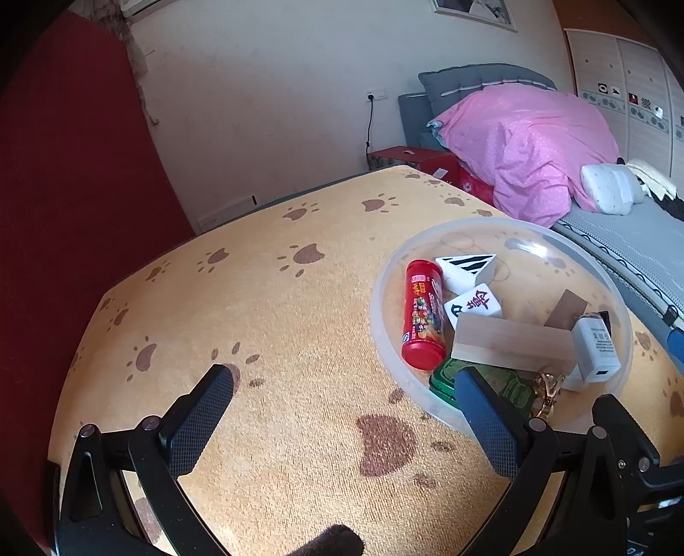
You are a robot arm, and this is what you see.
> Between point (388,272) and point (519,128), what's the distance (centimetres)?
112.6 centimeters.
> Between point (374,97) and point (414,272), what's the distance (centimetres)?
168.1 centimeters.
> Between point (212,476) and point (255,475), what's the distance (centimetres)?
3.7 centimeters.
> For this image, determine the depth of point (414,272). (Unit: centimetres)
20.8 centimeters.
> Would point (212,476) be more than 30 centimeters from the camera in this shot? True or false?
False.
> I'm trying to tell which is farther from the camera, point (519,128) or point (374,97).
Point (374,97).
